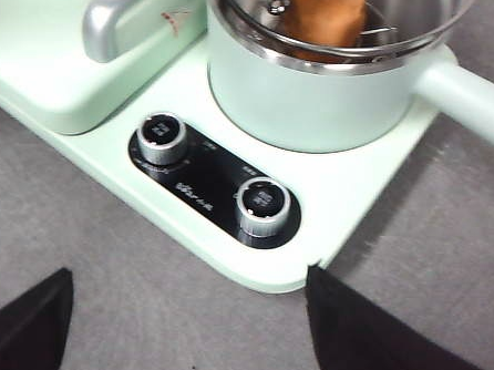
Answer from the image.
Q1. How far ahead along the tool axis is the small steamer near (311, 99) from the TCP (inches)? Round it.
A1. Only counting the approach direction, the small steamer near (311, 99) is forward of the fingertip plane by 7 inches.

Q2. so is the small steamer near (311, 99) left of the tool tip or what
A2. No.

